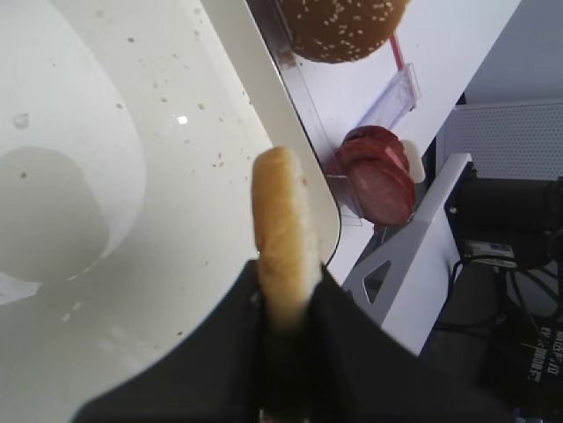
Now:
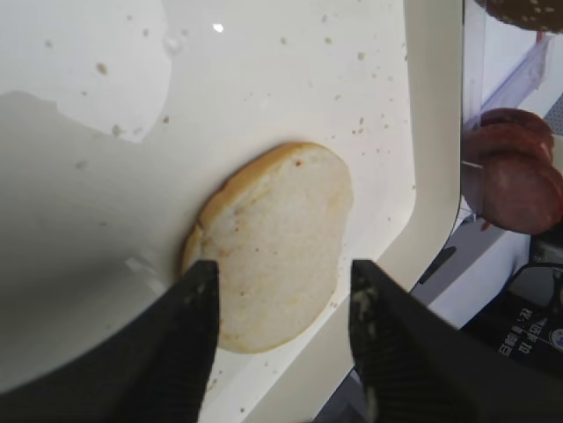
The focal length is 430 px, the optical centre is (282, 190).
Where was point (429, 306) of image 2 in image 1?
[384, 322]
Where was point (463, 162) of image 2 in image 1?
[328, 176]
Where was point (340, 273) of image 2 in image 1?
hidden
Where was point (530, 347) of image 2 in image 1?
[558, 367]
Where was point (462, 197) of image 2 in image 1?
[341, 205]
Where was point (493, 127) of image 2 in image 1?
[347, 143]
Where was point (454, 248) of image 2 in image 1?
[389, 262]
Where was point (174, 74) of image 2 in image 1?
[21, 140]
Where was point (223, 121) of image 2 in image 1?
[74, 169]
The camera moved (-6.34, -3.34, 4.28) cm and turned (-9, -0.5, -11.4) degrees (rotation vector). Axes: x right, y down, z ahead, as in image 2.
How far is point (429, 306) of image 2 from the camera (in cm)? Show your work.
Match in image 1: (384, 322)
Lens distortion: small
Without the rotation = (384, 322) rotated by (9, 0.5, 11.4) degrees = (363, 269)
Parallax in x = 363 − 429 = -66 px
Pixels from centre = 363 − 282 = 81 px
Depth = (focal length × move right − pixels from centre × move ahead) / parallax = (430 × (-6.34) − 81 × 4.28) / (-66) = (-2726.2 − 346.68) / (-66) = -3072.88 / (-66) = 46.6 cm
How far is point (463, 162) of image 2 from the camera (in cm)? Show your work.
Match in image 1: (328, 176)
Lens distortion: small
Without the rotation = (328, 176) rotated by (9, 0.5, 11.4) degrees = (341, 118)
Parallax in x = 341 − 463 = -122 px
Pixels from centre = 341 − 282 = 59 px
Depth = (focal length × move right − pixels from centre × move ahead) / parallax = (430 × (-6.34) − 59 × 4.28) / (-122) = (-2726.2 − 252.52) / (-122) = -2978.72 / (-122) = 24.4 cm
